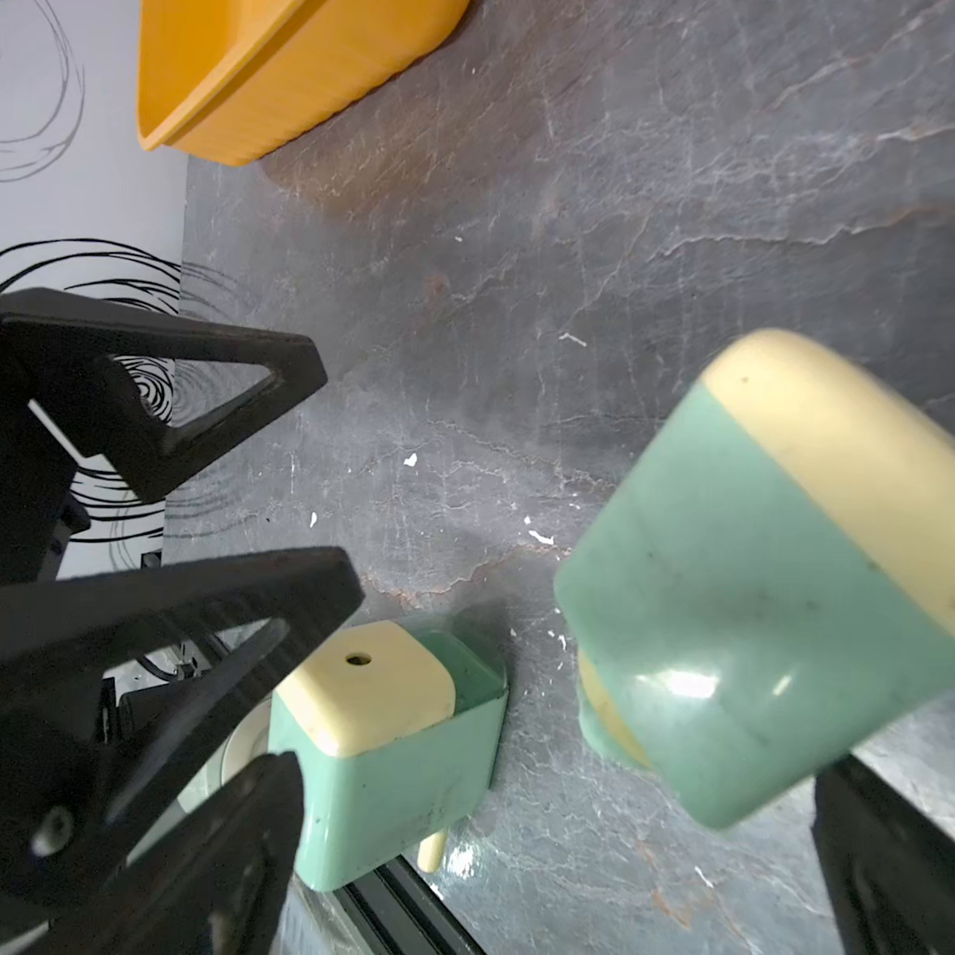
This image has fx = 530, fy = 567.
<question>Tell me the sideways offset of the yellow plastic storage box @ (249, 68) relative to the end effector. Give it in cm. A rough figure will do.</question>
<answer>Left 16 cm</answer>
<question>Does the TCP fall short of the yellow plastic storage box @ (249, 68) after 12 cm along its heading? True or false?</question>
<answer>True</answer>
